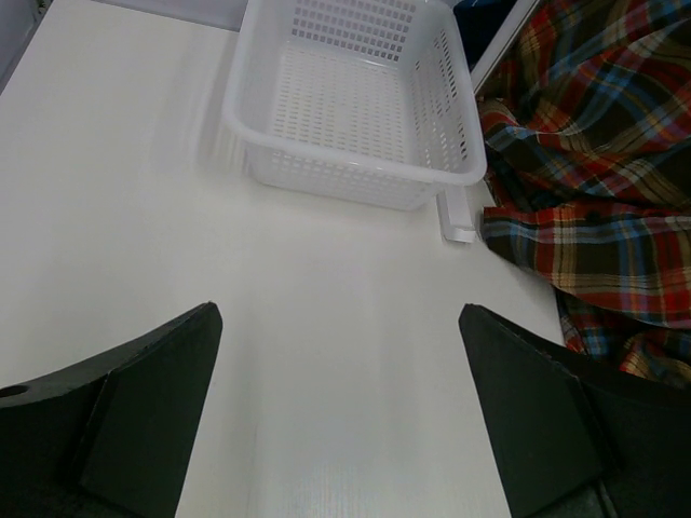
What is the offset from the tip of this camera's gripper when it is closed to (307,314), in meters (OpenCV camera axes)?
(-0.037, 0.031, 0.258)

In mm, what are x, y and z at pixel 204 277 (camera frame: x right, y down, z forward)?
(-135, 14, 399)

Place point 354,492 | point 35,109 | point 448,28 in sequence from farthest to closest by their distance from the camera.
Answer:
point 448,28 → point 35,109 → point 354,492

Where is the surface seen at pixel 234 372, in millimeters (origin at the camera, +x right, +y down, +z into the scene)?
(-97, 95, 363)

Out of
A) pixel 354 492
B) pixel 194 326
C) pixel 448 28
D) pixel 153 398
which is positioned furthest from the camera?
pixel 448 28

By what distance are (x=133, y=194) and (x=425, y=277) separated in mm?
318

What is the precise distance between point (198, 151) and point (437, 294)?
311 millimetres

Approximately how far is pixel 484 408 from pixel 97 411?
10.4 centimetres

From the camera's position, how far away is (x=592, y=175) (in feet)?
1.384

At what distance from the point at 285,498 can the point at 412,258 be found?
0.270m

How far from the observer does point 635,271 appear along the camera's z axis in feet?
1.348

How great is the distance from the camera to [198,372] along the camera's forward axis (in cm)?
12.7

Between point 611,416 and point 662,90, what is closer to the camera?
point 611,416

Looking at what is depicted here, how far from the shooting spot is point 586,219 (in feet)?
1.445

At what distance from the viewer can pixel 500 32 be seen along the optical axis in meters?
0.460

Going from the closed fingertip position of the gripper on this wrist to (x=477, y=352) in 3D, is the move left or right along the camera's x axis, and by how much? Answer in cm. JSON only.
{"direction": "right", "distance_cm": 4.4}

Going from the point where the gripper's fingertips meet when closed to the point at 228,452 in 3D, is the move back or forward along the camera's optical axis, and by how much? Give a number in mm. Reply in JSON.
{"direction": "forward", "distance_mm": 181}

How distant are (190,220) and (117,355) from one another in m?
0.352

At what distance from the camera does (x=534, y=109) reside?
48.7 centimetres

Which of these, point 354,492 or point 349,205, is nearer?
point 354,492

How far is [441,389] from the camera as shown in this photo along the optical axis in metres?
0.405

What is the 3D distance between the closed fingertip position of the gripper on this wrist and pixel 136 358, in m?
0.072

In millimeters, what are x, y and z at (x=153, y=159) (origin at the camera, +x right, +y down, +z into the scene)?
(-209, -112, 452)

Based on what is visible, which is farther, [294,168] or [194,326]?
[294,168]

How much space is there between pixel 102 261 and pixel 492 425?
375mm

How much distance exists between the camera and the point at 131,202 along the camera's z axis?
0.419 metres

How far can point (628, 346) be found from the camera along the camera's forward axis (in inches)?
17.10
